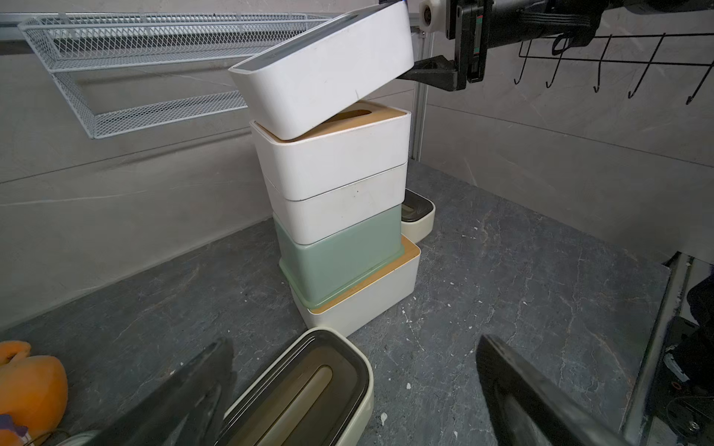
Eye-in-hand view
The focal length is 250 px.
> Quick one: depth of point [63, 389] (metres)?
That's 0.327 metres.
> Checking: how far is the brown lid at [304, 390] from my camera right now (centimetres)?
I'd estimate 29.6 centimetres.
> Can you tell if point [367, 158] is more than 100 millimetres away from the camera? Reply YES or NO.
YES
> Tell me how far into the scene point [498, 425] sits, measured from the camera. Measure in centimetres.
That's 8.2 centimetres.
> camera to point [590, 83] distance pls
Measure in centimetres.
Looks like 55.0 centimetres.
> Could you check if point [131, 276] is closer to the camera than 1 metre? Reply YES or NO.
YES
